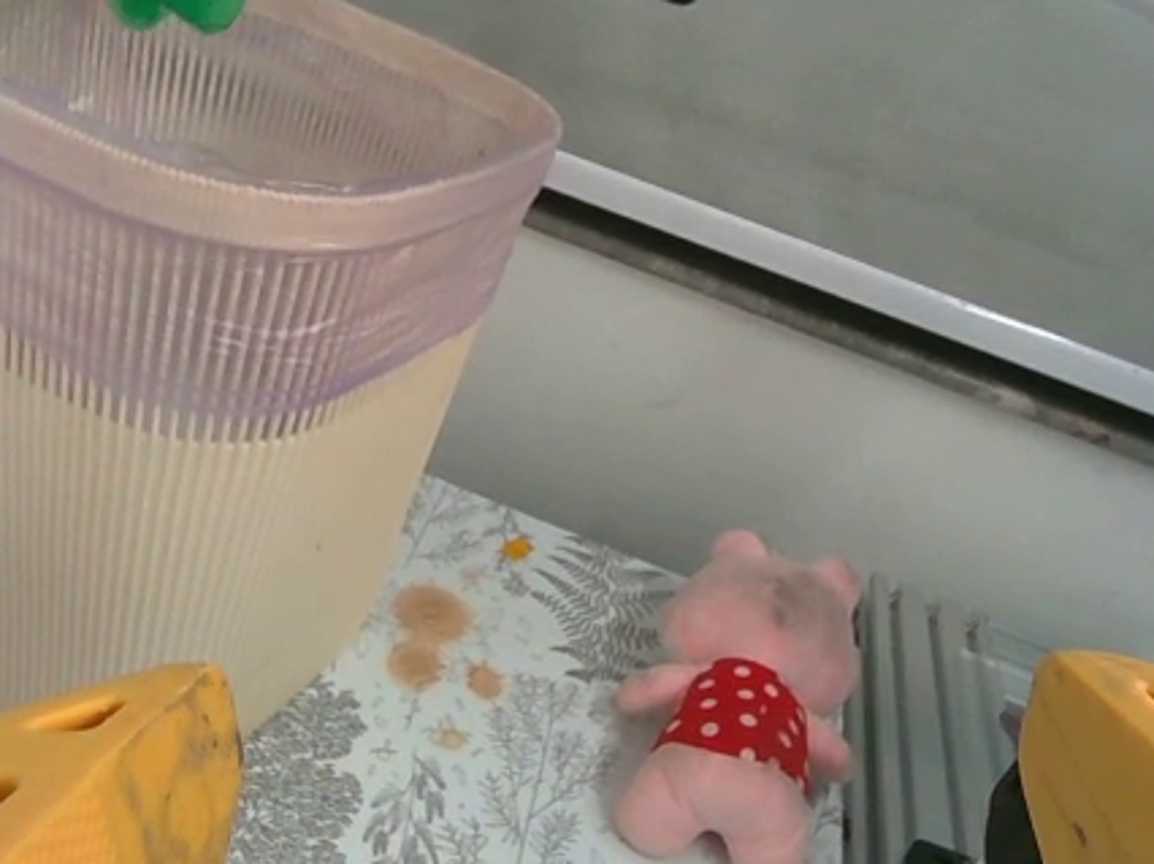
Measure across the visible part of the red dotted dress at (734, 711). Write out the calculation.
Actual size ≈ 6.5 cm
Edge pixels: (683, 697), (806, 732)
Size in the image = √((806 − 683)² + (732 − 697)²) = 128 px
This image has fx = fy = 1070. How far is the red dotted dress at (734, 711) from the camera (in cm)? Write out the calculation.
Distance = focal length × actual size ÷ size in the image = 1070 × 6.5 ÷ 128 = 54.3 cm
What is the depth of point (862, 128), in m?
0.697
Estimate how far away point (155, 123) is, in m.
0.555
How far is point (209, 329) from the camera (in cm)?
34.9
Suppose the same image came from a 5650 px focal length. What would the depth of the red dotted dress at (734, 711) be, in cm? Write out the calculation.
Distance = focal length × actual size ÷ size in the image = 5650 × 6.5 ÷ 128 = 286.9 cm
